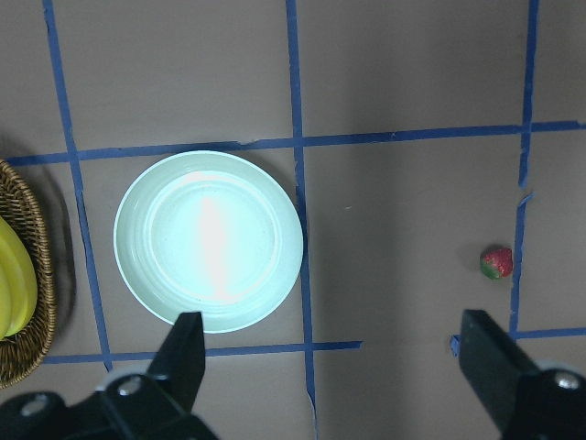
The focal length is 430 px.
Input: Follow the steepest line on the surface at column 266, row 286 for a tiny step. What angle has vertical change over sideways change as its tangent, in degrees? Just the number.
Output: 20
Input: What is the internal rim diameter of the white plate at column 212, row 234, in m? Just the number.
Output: 0.19
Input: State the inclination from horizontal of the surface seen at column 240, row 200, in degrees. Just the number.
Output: 8
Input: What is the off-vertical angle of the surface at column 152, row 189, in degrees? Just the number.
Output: 67
